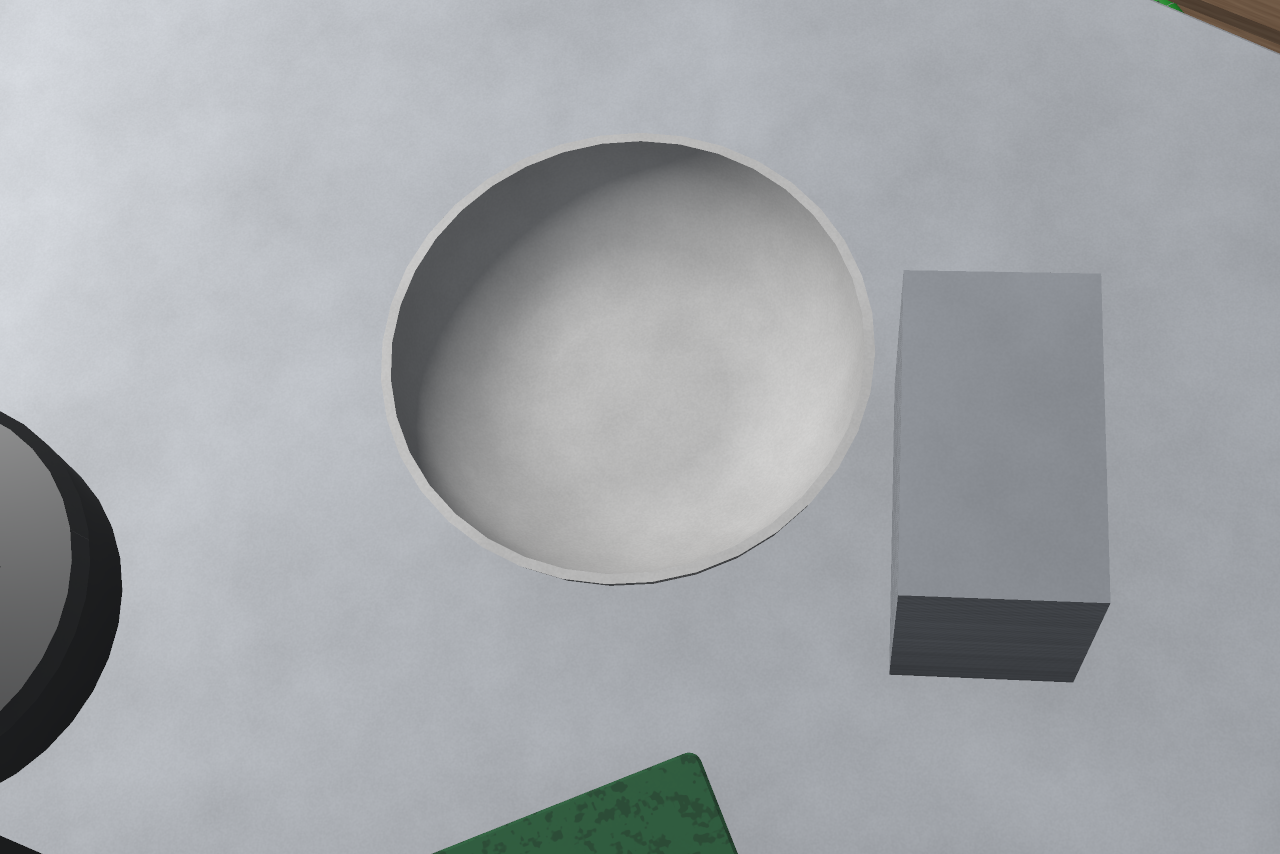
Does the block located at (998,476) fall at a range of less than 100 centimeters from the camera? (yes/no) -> Yes
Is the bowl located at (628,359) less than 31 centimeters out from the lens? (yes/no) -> No
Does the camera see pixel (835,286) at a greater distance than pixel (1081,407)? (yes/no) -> Yes
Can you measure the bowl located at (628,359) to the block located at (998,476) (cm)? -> roughly 14.7 centimeters
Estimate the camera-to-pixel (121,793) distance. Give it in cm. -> 54.8 centimeters or so.
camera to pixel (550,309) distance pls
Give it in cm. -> I'd estimate 59.2 centimeters.
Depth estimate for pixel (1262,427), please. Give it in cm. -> The camera is 55.8 centimeters from pixel (1262,427).
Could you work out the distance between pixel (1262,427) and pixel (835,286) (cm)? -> 13.6 centimeters or so.
